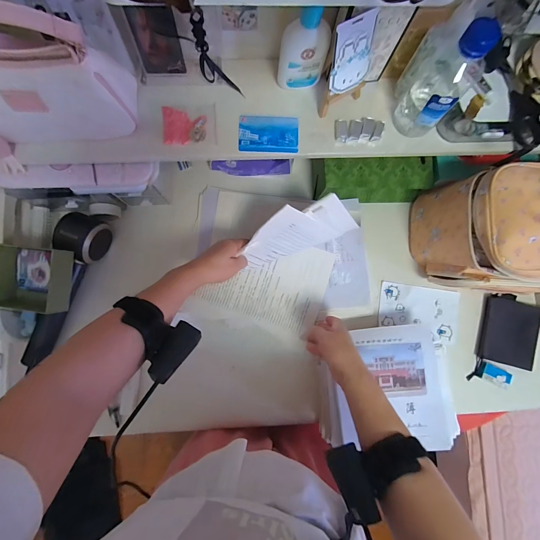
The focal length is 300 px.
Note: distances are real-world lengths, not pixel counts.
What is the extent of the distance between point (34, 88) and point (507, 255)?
61.7cm

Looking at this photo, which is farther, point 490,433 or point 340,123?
point 490,433

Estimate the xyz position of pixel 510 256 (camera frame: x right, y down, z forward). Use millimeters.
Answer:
(326, -19, 400)

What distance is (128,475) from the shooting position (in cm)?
106.2

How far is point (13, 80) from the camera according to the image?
32.0 centimetres

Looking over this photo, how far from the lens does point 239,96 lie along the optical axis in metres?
0.43

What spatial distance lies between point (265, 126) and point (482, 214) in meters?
0.33

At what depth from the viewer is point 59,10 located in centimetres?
34.0

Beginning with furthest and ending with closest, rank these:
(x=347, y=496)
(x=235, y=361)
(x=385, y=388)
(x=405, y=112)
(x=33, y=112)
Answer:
(x=235, y=361)
(x=385, y=388)
(x=405, y=112)
(x=33, y=112)
(x=347, y=496)

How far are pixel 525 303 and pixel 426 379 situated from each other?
28.5cm

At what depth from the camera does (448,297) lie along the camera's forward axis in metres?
0.56

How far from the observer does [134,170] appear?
43.0cm

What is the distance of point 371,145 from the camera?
43.2cm

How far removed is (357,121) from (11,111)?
1.440 ft

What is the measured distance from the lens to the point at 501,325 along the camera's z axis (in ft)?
1.81

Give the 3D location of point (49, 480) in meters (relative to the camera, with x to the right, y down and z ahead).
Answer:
(-0.176, 0.168, 0.235)

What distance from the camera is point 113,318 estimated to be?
316mm

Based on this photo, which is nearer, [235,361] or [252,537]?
[252,537]

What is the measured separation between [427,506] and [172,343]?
0.30 metres

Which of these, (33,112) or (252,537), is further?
(33,112)

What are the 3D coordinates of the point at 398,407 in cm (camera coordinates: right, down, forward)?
(20.5, 21.9, 47.1)

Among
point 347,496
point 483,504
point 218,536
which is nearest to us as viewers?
point 218,536

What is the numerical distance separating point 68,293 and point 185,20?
419mm
